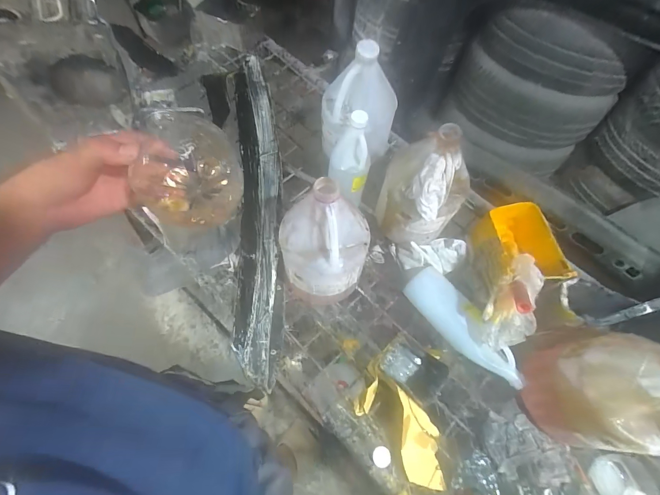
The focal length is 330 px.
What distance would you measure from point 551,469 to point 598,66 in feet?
4.276

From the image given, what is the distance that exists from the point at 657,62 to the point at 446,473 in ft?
4.573

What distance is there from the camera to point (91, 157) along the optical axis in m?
0.304

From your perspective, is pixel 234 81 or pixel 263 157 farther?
pixel 234 81

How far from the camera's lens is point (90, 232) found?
1499mm

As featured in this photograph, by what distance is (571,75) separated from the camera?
1.231 metres

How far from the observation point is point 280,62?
94.9 cm

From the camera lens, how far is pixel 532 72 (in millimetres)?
1316

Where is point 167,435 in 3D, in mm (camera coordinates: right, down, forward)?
(-155, 179, 319)

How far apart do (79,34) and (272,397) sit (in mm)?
1174

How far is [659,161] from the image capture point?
3.904 feet

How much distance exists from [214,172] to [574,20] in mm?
1352

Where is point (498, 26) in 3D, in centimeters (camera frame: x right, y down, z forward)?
(62.5, -81.9, 123.9)

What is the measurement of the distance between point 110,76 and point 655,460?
116.1cm

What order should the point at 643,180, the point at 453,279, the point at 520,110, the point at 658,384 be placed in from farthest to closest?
the point at 520,110 → the point at 643,180 → the point at 453,279 → the point at 658,384

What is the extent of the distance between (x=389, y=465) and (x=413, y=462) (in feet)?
0.136

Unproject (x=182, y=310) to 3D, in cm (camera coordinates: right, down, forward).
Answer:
(-60.8, 26.2, 138.2)

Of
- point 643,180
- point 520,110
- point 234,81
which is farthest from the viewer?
point 520,110

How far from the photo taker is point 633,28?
103.6cm

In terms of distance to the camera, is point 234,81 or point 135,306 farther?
point 135,306

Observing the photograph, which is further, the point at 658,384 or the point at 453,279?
the point at 453,279

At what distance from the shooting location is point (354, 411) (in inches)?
22.25

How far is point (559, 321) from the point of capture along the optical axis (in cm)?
57.8
